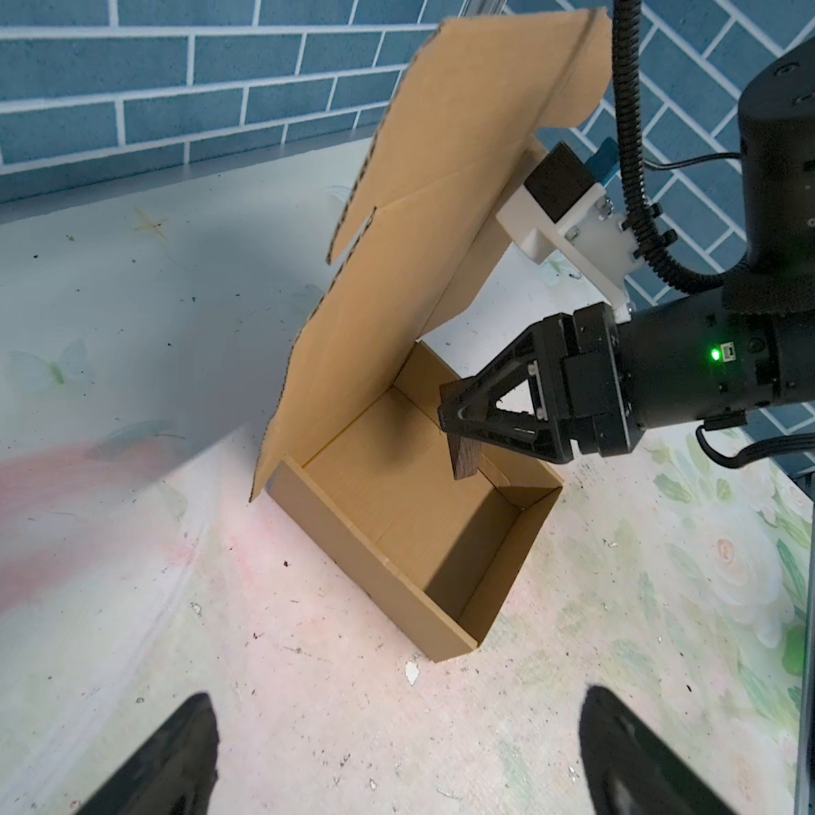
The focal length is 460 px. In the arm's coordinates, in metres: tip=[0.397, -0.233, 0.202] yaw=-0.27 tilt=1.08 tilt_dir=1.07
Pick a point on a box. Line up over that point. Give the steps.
Box: at (424, 536)
Spot straight below the gripper: (259, 729)
Offset right in the picture ≈ 0.100 m
Offset up in the picture ≈ 0.113 m
Picture right, in the arm's axes = (cos(yaw), sin(yaw)) = (cos(-0.27), sin(-0.27)) = (0.964, -0.267)
Picture up, in the arm's axes = (-sin(yaw), cos(yaw)) = (0.267, 0.964)
Move = offset right · picture right + offset up · picture up = 0.100 · (0.964, -0.267) + 0.113 · (0.267, 0.964) = (0.127, 0.082) m
New position = tip + move = (0.397, -0.233) + (0.127, 0.082) = (0.524, -0.151) m
Length of the move = √(0.127² + 0.082²) = 0.151 m
Lined up already (within 0.02 m)? 0.151 ≥ 0.02, so no
